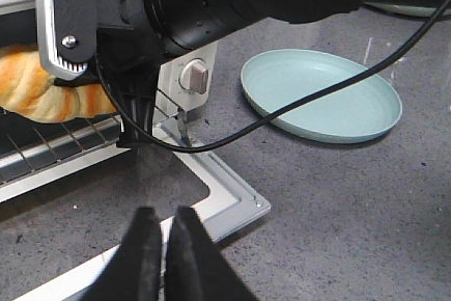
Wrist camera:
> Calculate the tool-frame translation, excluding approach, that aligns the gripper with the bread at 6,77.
Go 12.4 centimetres left and 5.6 centimetres down.
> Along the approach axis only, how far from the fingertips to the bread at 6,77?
29.5 centimetres or so.
